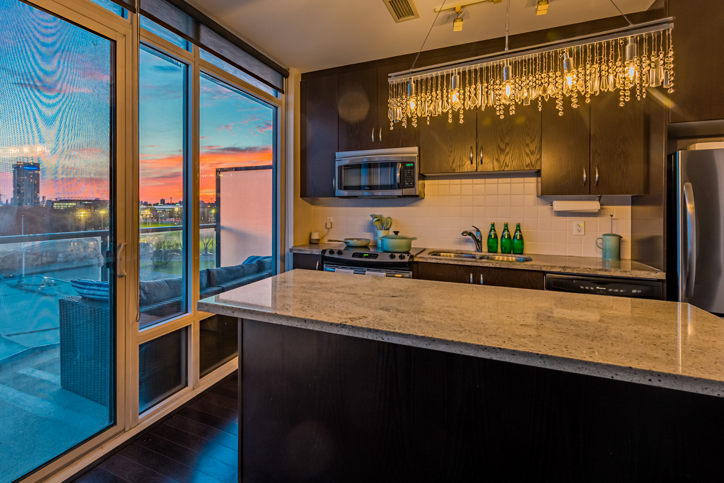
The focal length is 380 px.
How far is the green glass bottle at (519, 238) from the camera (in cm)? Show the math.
Edge pixels: (518, 222), (518, 254)
Actual span ≈ 26.8 cm
Span in the image = 254 - 222 = 32 px
Distance from the camera = focal length × actual span / span in the image = 380 × 26.8 / 32 = 318.2 cm
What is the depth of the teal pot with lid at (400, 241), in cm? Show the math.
Edge pixels: (380, 237), (416, 239)
Actual span ≈ 30.5 cm
Span in the image = √((416 - 380)² + (239 - 237)²) = 36 px
Distance from the camera = focal length × actual span / span in the image = 380 × 30.5 / 36 = 321.9 cm
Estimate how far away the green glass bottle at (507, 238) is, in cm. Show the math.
Edge pixels: (506, 223), (506, 253)
Actual span ≈ 26.3 cm
Span in the image = 253 - 223 = 30 px
Distance from the camera = focal length × actual span / span in the image = 380 × 26.3 / 30 = 333.1 cm
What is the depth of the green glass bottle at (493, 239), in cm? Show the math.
Edge pixels: (492, 223), (493, 253)
Actual span ≈ 26.6 cm
Span in the image = √((493 - 492)² + (253 - 223)²) = 30 px
Distance from the camera = focal length × actual span / span in the image = 380 × 26.6 / 30 = 336.9 cm
